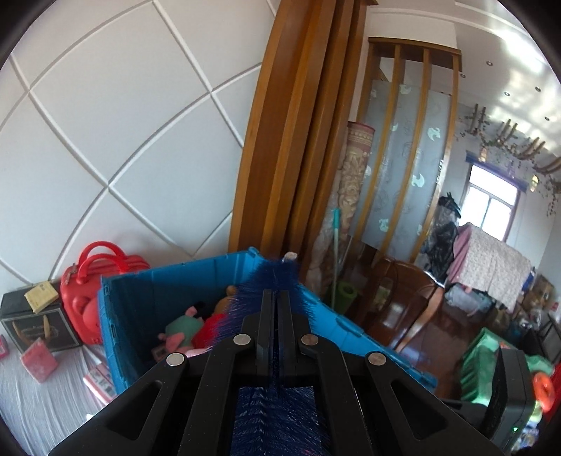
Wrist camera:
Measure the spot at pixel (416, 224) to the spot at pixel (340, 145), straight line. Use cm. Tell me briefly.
~73.4 centimeters

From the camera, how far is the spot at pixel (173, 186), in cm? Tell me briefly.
About 62.6 centimeters.

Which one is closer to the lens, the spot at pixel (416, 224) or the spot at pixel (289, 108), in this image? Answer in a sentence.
The nearer one is the spot at pixel (289, 108).

